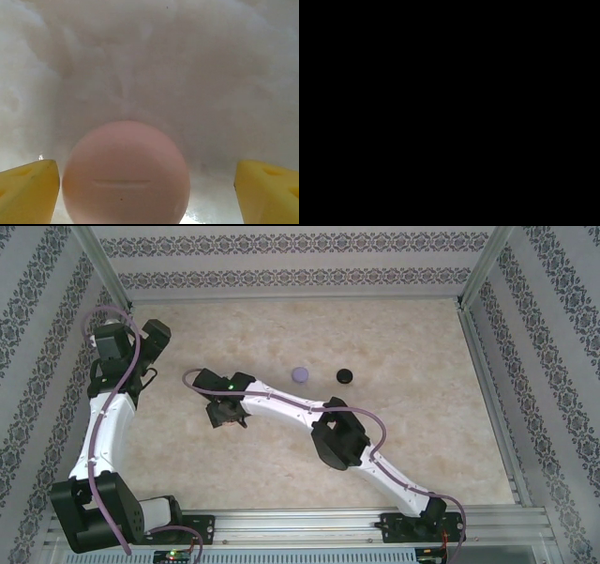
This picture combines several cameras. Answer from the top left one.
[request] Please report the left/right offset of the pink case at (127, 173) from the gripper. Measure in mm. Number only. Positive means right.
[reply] -7
